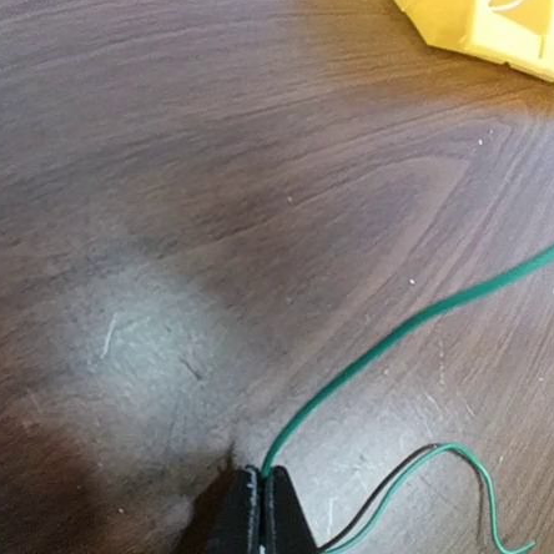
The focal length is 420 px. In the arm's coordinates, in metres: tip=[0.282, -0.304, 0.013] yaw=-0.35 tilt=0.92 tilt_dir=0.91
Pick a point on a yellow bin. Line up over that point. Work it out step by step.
Yellow bin: at (512, 33)
Spot straight below the gripper: (254, 483)
Gap right in the picture ≈ 0.153 m
Gap up in the picture ≈ 0.233 m
Picture right, in the arm's axes = (cos(yaw), sin(yaw)) = (cos(-0.35), sin(-0.35)) = (0.939, -0.343)
Picture up, in the arm's axes = (-sin(yaw), cos(yaw)) = (0.343, 0.939)
Move = gap right × picture right + gap up × picture up = 0.153 × (0.939, -0.343) + 0.233 × (0.343, 0.939) = (0.224, 0.166) m
New position = tip + move = (0.282, -0.304) + (0.224, 0.166) = (0.506, -0.138) m
Length of the move = √(0.224² + 0.166²) = 0.279 m
Lined up before the move (within 0.02 m)? 0.279 ≥ 0.02, so no
